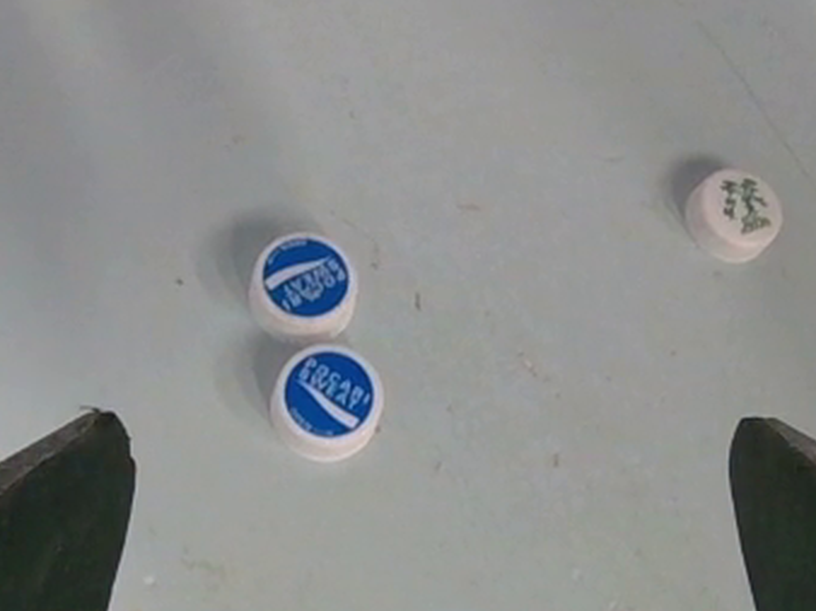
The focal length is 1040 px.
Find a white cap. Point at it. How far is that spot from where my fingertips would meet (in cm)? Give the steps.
Where the fingertips would meet: at (422, 444), depth ~ 14.9 cm
White cap: at (329, 385), depth ~ 28.1 cm
Forward = object depth - fingertip depth = 28.1 - 14.9 = 13.2 cm
Right of the fingertips ~ -2.7 cm
Down from the fingertips ~ 0.0 cm
Straight-line distance = sqrt(forward**2 + right**2 + down**2) = sqrt(13.2**2 + (-2.7)**2 + 0.0**2) = 13.5 cm
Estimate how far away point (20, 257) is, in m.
0.292
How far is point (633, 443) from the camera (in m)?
0.310
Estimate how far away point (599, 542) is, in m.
0.296
